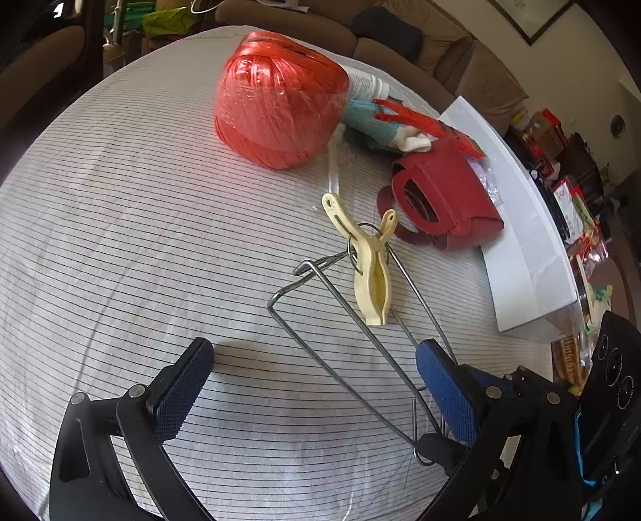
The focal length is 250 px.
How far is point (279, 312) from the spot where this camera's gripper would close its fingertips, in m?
0.022

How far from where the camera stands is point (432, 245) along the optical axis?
0.204m

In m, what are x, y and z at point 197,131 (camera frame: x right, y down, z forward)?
(-0.094, -0.108, 0.160)

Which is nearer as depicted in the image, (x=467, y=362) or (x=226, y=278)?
(x=226, y=278)

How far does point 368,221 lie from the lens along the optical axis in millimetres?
194

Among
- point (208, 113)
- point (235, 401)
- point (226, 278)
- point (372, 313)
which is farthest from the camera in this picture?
point (208, 113)

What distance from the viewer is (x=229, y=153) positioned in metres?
0.165

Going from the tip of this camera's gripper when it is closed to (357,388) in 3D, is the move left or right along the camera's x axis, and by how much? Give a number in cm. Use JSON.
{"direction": "right", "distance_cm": 2.6}

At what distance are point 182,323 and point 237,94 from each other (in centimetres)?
13.3

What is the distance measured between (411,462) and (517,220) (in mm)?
260

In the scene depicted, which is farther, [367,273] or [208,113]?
[208,113]

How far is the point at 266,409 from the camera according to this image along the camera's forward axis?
0.356 ft

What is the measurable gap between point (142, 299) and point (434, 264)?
0.743 feet

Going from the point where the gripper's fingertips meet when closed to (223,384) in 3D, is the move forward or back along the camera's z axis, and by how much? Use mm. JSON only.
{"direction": "back", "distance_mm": 25}

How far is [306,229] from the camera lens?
165 mm

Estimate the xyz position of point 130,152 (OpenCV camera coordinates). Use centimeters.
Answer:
(-13.5, -8.4, 12.8)

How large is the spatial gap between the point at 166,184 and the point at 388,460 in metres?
0.231

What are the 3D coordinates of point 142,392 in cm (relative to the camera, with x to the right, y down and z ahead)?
(-5.9, 4.3, 6.0)

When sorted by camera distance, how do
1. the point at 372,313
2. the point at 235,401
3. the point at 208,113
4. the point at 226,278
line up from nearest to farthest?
1. the point at 235,401
2. the point at 226,278
3. the point at 372,313
4. the point at 208,113

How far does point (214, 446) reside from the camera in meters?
0.089

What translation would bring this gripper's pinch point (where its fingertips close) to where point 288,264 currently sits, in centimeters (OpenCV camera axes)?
(-1.6, -3.6, 1.8)

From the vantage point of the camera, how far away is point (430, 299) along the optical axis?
0.190 m

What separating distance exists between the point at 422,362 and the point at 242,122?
0.166 metres

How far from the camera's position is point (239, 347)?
4.61 inches

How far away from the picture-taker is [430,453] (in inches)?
3.61

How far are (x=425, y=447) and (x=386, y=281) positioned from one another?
4.12 inches

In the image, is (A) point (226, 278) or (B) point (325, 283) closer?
(A) point (226, 278)
